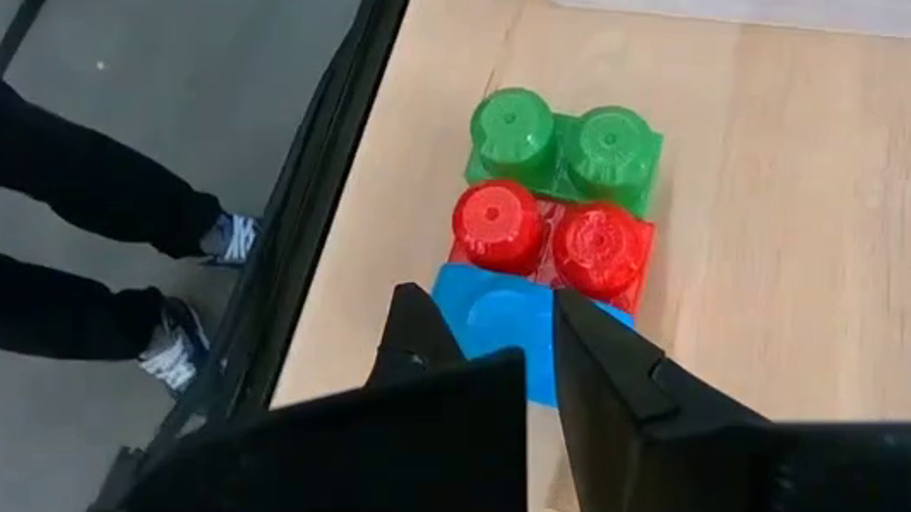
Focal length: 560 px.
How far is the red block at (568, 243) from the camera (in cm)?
15.7
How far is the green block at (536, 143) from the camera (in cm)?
17.0
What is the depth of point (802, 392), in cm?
17.0
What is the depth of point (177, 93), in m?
1.046
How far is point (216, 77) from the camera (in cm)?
104.5
